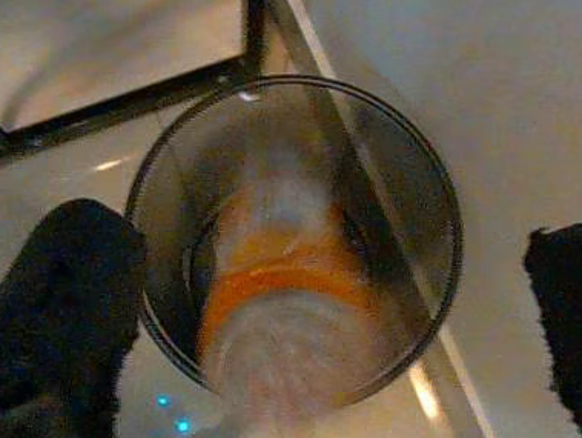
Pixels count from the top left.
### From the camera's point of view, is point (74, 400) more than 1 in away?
yes

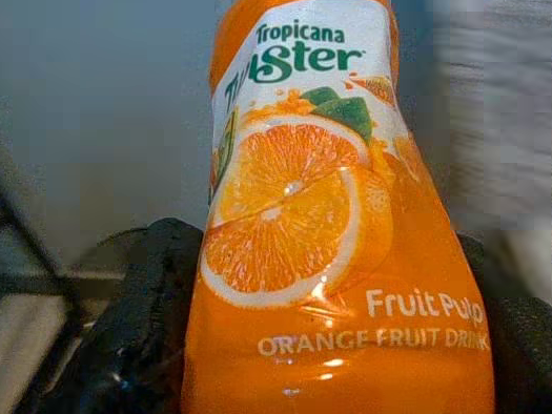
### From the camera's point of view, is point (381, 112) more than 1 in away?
yes

